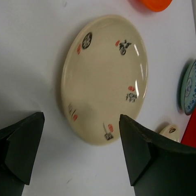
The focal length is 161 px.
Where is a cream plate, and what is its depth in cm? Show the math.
Position in the image: (104, 77)
Endpoints: (95, 144), (113, 14)
Span in the image = √((113 - 95)² + (144 - 14)²) = 131 px
Physical span ≈ 15.0 cm
Depth = focal length × physical span / span in the image = 161 × 15.0 / 131 = 18.4 cm
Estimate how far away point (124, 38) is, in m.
0.206
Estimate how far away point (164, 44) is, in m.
0.297
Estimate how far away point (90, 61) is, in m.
0.177
